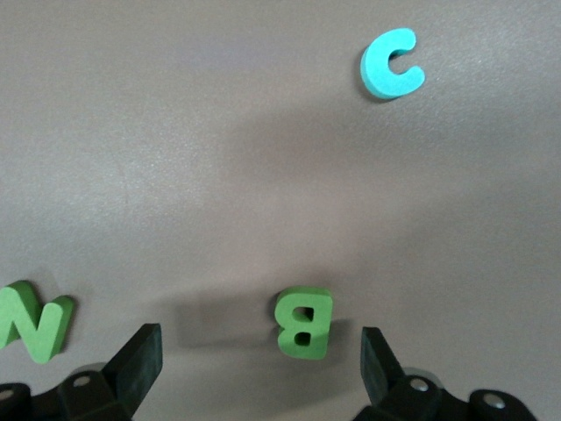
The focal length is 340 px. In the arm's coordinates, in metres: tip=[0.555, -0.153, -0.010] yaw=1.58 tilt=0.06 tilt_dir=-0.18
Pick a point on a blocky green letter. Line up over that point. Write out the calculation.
Blocky green letter: pixel (304, 307)
Spot straight below the gripper: (261, 342)
Offset right in the image ≈ 0.020 m
Offset up in the image ≈ 0.020 m
Image right, in the arm's axes = (cos(yaw), sin(yaw)) = (cos(1.58), sin(1.58)) = (-0.009, 1.000)
Image up, in the arm's axes = (-sin(yaw), cos(yaw)) = (-1.000, -0.009)
Move = offset right × image right + offset up × image up = 0.020 × (-0.009, 1.000) + 0.020 × (-1.000, -0.009) = (-0.020, 0.020) m
New position = tip + move = (0.555, -0.153) + (-0.020, 0.020) = (0.535, -0.133) m
Length of the move = √((-0.020)² + 0.020²) = 0.028 m
Lined up to begin with (within 0.02 m)? 0.028 ≥ 0.02, so no
